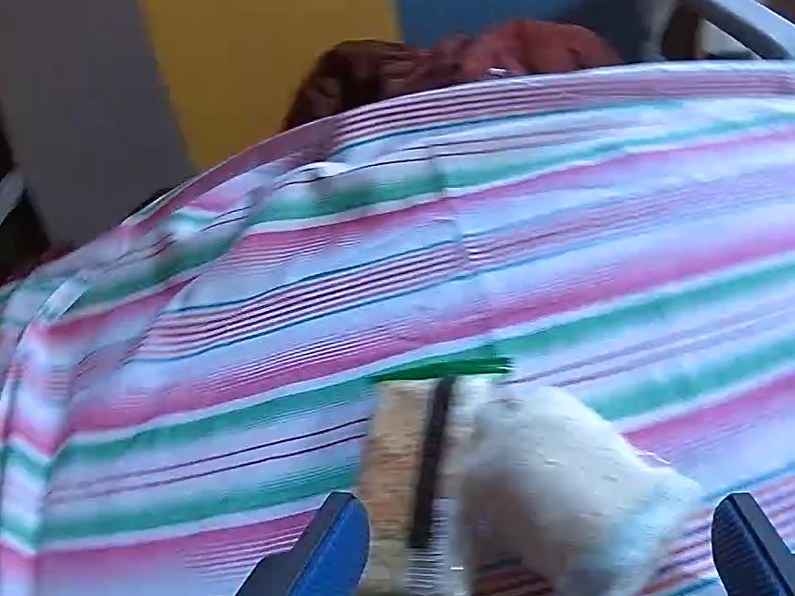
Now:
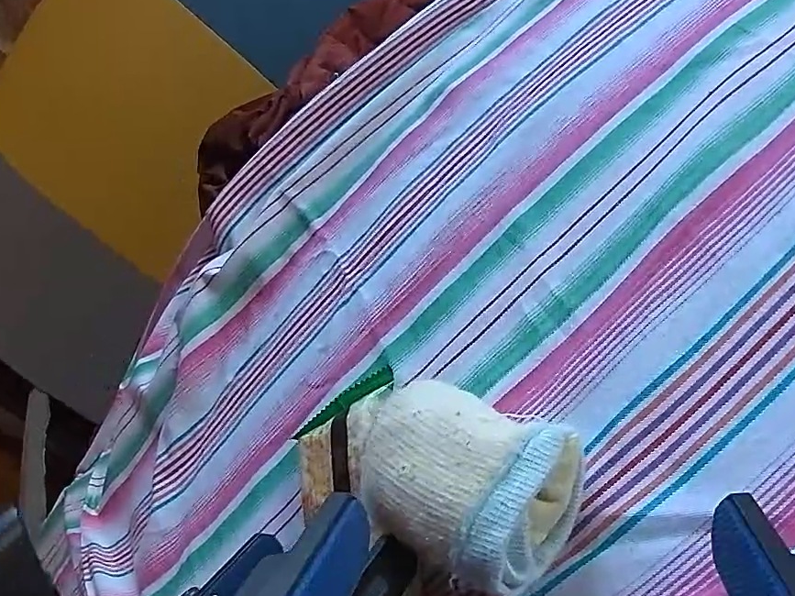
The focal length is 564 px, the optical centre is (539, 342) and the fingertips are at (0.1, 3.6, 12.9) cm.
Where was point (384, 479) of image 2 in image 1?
[526, 464]
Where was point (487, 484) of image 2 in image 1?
[634, 507]
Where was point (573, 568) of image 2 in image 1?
out of view
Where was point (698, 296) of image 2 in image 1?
out of view
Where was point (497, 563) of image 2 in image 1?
[620, 579]
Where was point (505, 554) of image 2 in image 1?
[630, 570]
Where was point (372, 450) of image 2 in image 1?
[515, 432]
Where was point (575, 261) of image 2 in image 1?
[708, 355]
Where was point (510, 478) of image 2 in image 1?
[654, 509]
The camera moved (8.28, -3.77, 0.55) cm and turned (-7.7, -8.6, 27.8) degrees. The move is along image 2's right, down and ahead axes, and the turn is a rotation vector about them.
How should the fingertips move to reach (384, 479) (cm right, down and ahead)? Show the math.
Match in image 1: (526, 464)
Lens distortion: small
Without the rotation = (526, 464) rotated by (7.7, 8.6, -27.8) degrees = (648, 362)
Disparity in x = 648 − 384 = 264 px
Pixels from centre = 648 − 539 = 109 px
Depth = (focal length × move right − pixels from centre × move ahead) ÷ disparity = (564 × 8.28 − 109 × 0.55) ÷ 264 = (4669.92 − 59.95) ÷ 264 = 4609.97 ÷ 264 = 17.5 cm
Right of the camera ≈ -5.0 cm
Down from the camera ≈ 4.4 cm
From the fingertips = (right, down, depth) − fingertips = (-5.0, 4.4, 17.5) − (0.1, 3.6, 12.9) = (-5.1, 0.8, 4.6) cm
Between the fingers? no
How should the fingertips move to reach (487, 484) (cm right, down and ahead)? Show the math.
Match in image 1: (634, 507)
Lens distortion: small
Without the rotation = (634, 507) rotated by (7.7, 8.6, -27.8) degrees = (768, 351)
Disparity in x = 768 − 487 = 281 px
Pixels from centre = 768 − 539 = 229 px
Depth = (focal length × move right − pixels from centre × move ahead) ÷ disparity = (564 × 8.28 − 229 × 0.55) ÷ 281 = (4669.92 − 125.95) ÷ 281 = 4543.97 ÷ 281 = 16.2 cm
Right of the camera = (x − centre x) × depth ÷ focal length = (487 − 539) × 16.2 ÷ 564 = -1.5 cm
Down from the camera = (y − centre y) × depth ÷ focal length = (484 − 342) × 16.2 ÷ 564 = 4.1 cm
From the fingertips = (right, down, depth) − fingertips = (-1.5, 4.1, 16.2) − (0.1, 3.6, 12.9) = (-1.6, 0.5, 3.3) cm
Between the fingers? no
